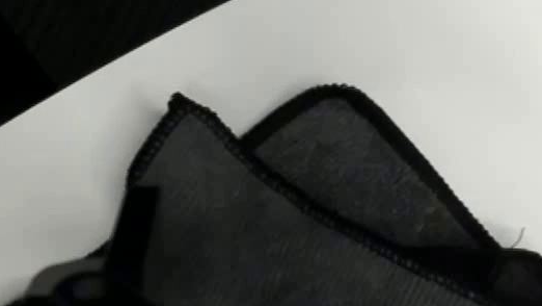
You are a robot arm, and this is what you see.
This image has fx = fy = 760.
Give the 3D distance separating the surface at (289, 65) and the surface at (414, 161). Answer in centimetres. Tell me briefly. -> Roughly 5.6 centimeters in a straight line.
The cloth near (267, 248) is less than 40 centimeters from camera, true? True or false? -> true
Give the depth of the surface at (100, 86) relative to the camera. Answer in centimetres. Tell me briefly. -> The camera is 27.2 centimeters from the surface at (100, 86).
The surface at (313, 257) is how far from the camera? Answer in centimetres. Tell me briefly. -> 24.8 centimeters, roughly.
